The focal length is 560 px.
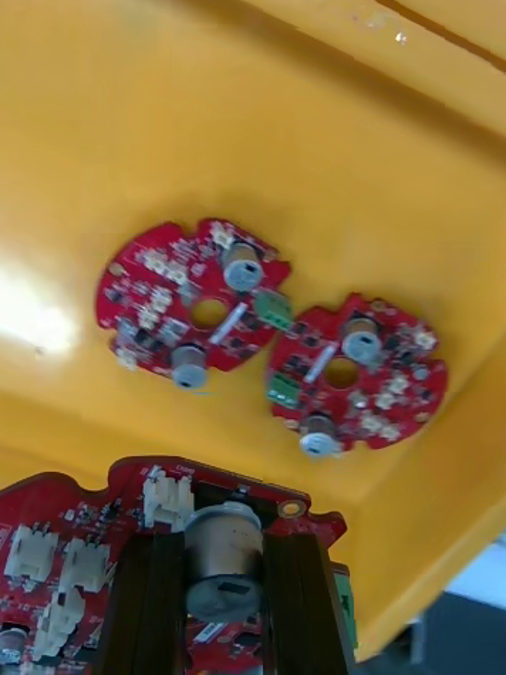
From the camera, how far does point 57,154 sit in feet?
0.75

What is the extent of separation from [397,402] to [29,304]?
193 mm

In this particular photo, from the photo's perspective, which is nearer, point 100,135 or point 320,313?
point 100,135

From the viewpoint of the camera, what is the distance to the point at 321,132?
0.749 feet

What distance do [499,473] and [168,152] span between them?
0.21 meters

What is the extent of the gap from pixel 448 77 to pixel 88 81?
5.39 inches

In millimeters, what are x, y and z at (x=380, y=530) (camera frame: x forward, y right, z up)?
(345, 75, -114)

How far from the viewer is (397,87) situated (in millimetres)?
215

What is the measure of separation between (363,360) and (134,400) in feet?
0.41

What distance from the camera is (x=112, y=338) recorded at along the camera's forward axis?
0.883 ft

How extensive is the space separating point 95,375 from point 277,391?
0.320 feet

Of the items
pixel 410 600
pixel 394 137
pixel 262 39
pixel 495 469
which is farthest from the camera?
pixel 410 600

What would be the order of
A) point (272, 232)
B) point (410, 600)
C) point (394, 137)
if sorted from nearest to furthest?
1. point (394, 137)
2. point (272, 232)
3. point (410, 600)

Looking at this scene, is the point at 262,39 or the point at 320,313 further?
the point at 320,313

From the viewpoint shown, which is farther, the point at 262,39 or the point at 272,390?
the point at 272,390

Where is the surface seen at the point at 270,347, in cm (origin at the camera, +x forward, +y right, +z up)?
(29.1, 0.9, -0.5)

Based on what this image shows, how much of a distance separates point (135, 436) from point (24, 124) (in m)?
0.18

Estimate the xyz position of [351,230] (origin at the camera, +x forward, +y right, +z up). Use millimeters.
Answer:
(255, 45, 49)

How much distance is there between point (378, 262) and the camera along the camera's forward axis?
0.868 ft

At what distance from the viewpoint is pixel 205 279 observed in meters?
0.25

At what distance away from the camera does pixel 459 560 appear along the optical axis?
0.963 feet

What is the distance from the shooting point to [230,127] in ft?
0.74

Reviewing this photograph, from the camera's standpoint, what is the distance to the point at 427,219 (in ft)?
0.83
